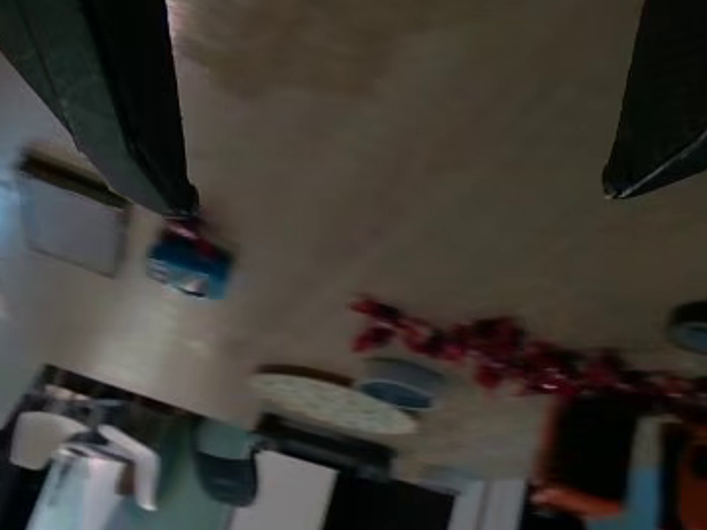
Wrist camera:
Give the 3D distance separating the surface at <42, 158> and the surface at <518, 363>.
As the crow flies, the surface at <42, 158> to the surface at <518, 363> is 35.0 centimetres.
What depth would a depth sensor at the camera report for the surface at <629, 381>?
In camera coordinates, the surface at <629, 381> has a depth of 53.7 centimetres.
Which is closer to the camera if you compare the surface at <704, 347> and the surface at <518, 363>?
Of the surface at <704, 347> and the surface at <518, 363>, the camera is closer to the surface at <704, 347>.
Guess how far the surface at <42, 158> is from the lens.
Along the camera's viewing axis, the surface at <42, 158> is 45.7 centimetres out.
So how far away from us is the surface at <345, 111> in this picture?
The distance from the camera to the surface at <345, 111> is 33.6 centimetres.
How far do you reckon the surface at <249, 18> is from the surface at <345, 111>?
The distance from the surface at <249, 18> to the surface at <345, 111> is 6.2 centimetres.
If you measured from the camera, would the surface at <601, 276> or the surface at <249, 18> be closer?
For the surface at <601, 276> versus the surface at <249, 18>, closer to the camera is the surface at <249, 18>.
